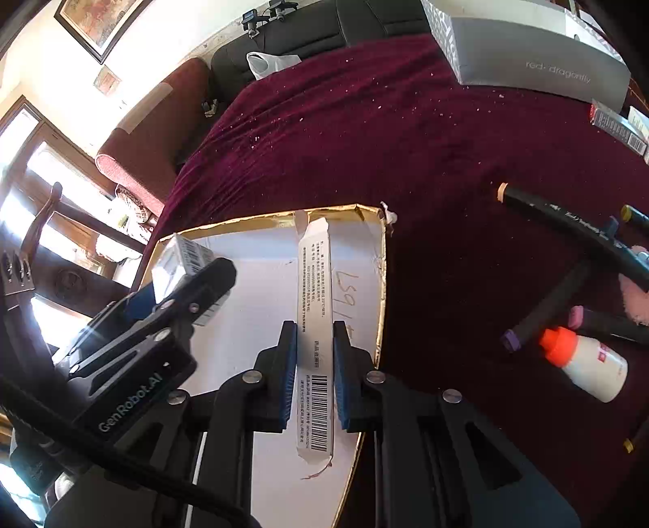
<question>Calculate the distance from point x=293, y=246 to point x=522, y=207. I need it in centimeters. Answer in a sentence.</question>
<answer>The Euclidean distance from point x=293, y=246 to point x=522, y=207 measures 16.8 centimeters.</answer>
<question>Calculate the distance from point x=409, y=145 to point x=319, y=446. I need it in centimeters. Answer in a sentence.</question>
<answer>The Euclidean distance from point x=409, y=145 to point x=319, y=446 measures 22.8 centimeters.</answer>
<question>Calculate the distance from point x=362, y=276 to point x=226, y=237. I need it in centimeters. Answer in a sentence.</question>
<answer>The Euclidean distance from point x=362, y=276 to point x=226, y=237 measures 11.4 centimeters.</answer>
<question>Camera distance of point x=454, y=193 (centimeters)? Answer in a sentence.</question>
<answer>Point x=454, y=193 lies at roughly 15.4 centimeters from the camera.</answer>
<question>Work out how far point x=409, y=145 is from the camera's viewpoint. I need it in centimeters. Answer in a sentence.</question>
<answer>Looking through the camera, point x=409, y=145 is about 18.9 centimeters away.</answer>
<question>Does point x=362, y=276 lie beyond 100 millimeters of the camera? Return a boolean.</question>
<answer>True</answer>
